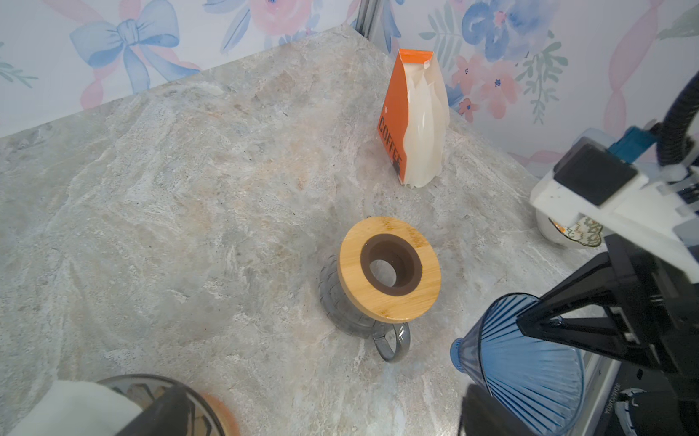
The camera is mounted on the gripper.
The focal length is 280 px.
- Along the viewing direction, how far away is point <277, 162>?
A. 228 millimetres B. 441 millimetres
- B.
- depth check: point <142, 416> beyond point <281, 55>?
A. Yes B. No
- B.
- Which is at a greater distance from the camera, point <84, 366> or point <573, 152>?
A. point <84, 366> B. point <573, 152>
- A.
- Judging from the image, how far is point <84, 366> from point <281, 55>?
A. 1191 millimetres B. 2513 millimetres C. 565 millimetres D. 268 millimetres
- C.
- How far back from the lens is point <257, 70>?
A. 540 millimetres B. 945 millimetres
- A.
